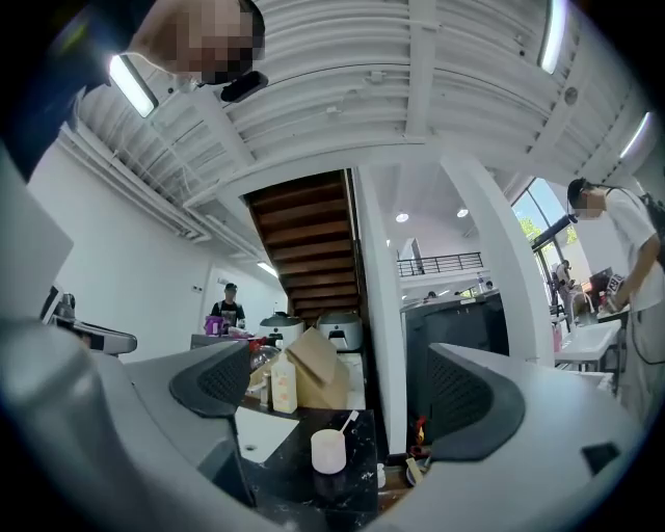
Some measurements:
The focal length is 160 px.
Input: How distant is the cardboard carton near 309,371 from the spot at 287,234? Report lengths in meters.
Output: 1.75 m
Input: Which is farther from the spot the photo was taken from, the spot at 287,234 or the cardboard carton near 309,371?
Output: the spot at 287,234
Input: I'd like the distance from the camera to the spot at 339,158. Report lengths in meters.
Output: 1.26 m
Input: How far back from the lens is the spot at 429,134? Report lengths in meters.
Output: 1.12 m
